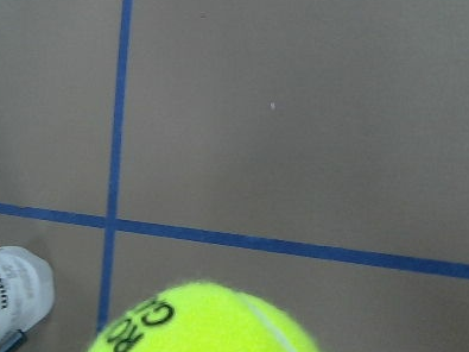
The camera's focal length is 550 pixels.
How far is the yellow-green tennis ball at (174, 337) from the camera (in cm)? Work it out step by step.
Physical size ~ 5.1 cm
Endpoints: (97, 337), (309, 337)
Size in pixels = 309 - 97 = 212 px
Depth = focal length * physical size / size in pixels = 550 * 5.1 / 212 = 13.2 cm
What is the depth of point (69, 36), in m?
0.53
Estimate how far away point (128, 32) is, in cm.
50.5
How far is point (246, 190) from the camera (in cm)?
44.2
